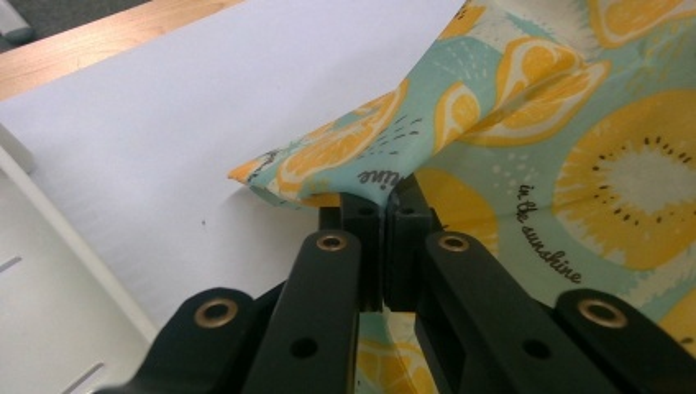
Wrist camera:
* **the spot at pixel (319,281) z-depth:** 6.7 cm.
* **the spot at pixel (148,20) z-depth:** 27.3 cm.
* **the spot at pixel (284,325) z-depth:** 5.6 cm.
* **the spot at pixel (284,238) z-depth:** 18.9 cm.
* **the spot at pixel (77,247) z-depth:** 13.3 cm.
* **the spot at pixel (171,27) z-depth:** 27.3 cm.
